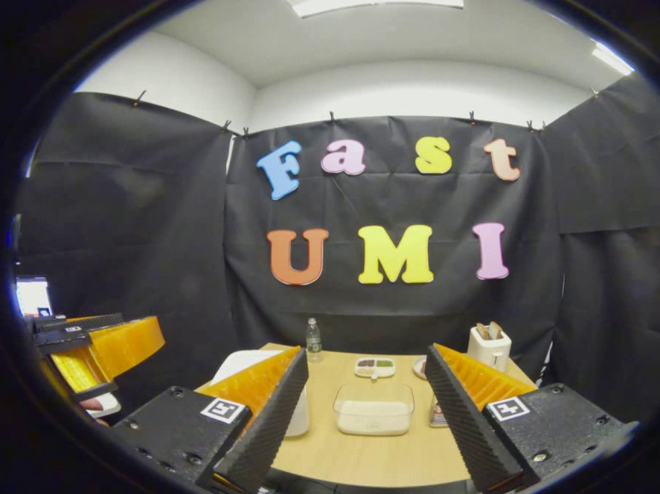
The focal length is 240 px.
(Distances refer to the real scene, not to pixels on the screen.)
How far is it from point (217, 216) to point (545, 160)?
1.875 m

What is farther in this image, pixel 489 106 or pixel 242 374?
pixel 489 106

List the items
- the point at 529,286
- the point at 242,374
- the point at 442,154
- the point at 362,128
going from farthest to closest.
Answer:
the point at 362,128
the point at 442,154
the point at 529,286
the point at 242,374

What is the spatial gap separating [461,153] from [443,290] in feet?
2.726

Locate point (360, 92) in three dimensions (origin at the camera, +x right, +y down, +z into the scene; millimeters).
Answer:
(177, -1377, 1477)

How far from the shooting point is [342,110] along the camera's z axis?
1489mm

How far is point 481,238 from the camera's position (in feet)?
3.176

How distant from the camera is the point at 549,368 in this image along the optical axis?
2.267 ft

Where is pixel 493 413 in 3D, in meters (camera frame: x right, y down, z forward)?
(0.055, 0.067, 0.048)

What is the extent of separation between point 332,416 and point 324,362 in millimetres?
379

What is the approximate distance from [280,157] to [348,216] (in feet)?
1.856

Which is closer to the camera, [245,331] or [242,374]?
[242,374]

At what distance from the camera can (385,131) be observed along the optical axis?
1151mm

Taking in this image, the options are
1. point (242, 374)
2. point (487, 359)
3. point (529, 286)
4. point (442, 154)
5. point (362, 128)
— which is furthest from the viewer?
point (362, 128)

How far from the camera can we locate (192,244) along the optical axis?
1.064 m

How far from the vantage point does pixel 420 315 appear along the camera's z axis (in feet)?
3.312

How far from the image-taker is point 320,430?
0.458 m

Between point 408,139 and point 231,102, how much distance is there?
1536mm

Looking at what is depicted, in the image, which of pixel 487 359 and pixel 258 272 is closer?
pixel 487 359

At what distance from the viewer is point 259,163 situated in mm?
1263

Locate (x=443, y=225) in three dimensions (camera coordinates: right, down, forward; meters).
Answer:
(0.538, -0.123, 1.040)

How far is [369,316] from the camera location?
1.070 meters

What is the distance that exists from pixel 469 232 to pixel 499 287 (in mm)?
346
